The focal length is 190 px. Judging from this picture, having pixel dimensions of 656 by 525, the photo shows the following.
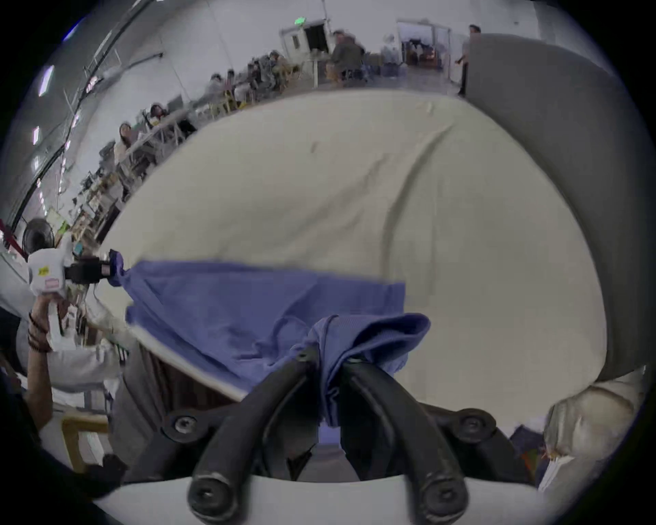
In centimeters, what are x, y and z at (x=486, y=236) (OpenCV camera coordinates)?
(26.4, -4.3, 25.2)

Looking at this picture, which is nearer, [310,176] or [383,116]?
[310,176]

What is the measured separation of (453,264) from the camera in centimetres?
24.1

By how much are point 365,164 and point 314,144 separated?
183mm

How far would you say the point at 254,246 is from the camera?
0.310 m

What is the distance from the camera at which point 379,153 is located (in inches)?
15.68

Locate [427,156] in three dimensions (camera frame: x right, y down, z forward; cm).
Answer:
(23.7, -25.3, 37.7)

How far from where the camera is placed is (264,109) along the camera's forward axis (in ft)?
2.688

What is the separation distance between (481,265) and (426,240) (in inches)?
3.82

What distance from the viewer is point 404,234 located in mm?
278

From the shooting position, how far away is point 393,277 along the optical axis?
0.248m

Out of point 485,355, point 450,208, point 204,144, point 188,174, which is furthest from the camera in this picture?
point 204,144

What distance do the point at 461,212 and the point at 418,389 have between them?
0.947 ft

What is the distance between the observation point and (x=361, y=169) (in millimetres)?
373

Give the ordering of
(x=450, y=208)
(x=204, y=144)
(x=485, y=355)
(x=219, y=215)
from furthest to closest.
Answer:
(x=204, y=144) > (x=219, y=215) > (x=450, y=208) > (x=485, y=355)

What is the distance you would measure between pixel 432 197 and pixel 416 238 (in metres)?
0.107

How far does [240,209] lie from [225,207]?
5.1 cm

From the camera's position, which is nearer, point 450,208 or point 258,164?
point 450,208

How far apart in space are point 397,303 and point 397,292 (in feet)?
0.051

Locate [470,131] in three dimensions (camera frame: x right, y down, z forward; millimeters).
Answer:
(487, -449, 443)

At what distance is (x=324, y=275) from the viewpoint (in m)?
0.263

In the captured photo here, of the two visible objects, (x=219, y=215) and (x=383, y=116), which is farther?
(x=383, y=116)

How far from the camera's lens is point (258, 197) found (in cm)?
37.8
